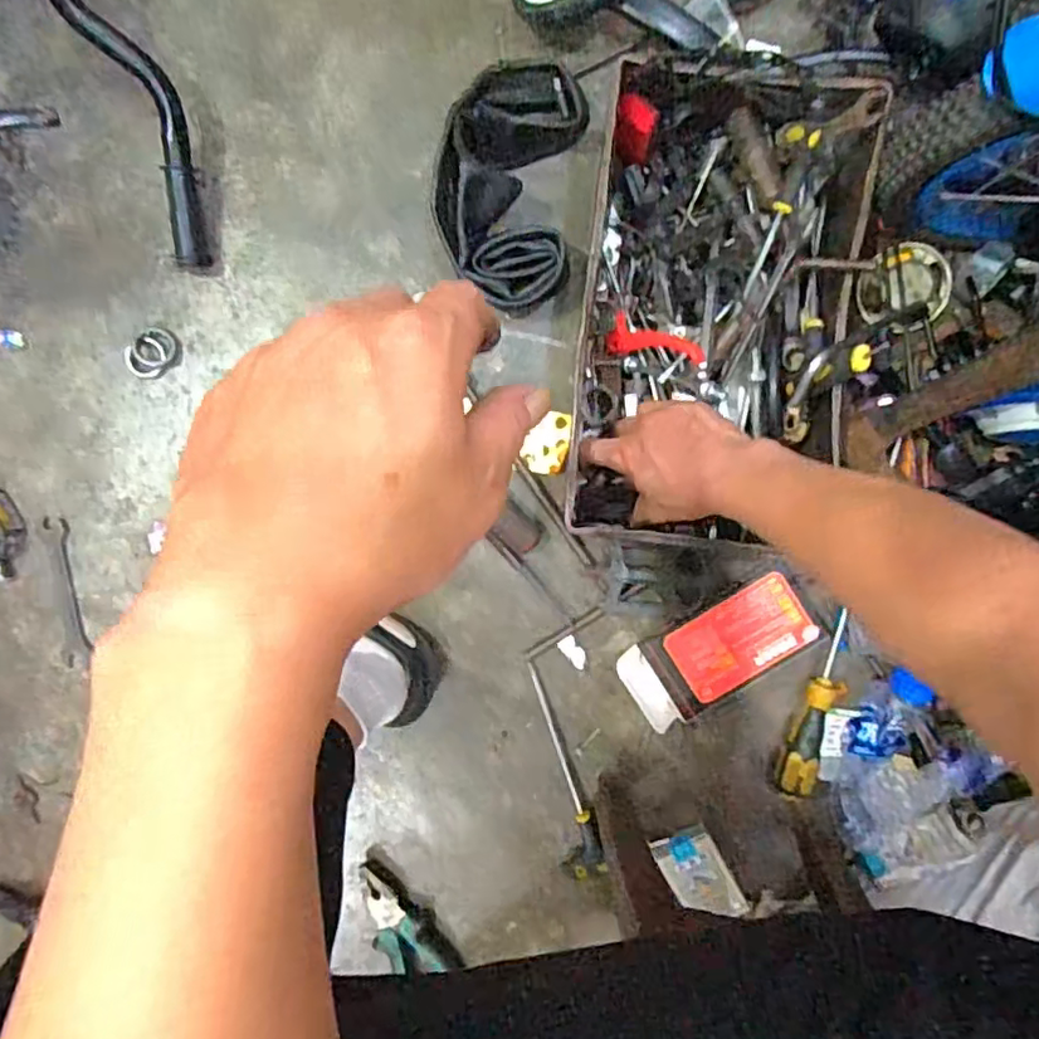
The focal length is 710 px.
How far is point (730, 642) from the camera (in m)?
0.638
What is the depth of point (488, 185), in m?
0.558
